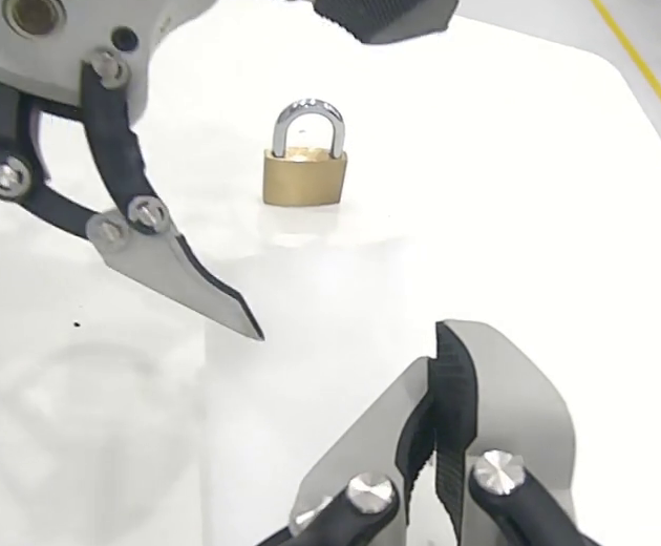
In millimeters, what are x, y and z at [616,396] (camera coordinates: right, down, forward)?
(160, 66, 251)

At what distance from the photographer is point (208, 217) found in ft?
0.958

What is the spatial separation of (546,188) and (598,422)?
0.620 feet

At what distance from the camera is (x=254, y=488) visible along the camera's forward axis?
0.644ft

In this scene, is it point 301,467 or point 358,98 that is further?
point 358,98

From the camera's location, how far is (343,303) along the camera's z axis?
0.870 ft

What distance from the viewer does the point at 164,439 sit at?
0.206 metres

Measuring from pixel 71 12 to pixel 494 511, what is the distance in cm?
14.3

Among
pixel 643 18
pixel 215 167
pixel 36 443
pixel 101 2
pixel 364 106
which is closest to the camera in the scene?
pixel 101 2

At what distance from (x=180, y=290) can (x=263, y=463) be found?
89 millimetres

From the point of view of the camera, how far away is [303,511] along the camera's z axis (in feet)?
0.270

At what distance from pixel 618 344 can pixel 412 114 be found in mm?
226

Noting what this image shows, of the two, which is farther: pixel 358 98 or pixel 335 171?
pixel 358 98

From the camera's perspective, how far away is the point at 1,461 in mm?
193

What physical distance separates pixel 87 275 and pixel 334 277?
120 mm

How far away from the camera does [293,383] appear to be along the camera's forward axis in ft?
0.756

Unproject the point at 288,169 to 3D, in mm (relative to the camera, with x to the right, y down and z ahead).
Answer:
(-21, -57, 290)

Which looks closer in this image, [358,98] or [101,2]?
[101,2]

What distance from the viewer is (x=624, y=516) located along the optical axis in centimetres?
20.6

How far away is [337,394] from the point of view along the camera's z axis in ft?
0.753

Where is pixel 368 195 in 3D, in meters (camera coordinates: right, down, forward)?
(0.027, -0.049, 0.324)

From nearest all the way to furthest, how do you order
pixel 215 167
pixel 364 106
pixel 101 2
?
pixel 101 2 < pixel 215 167 < pixel 364 106

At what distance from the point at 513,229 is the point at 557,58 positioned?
278 millimetres
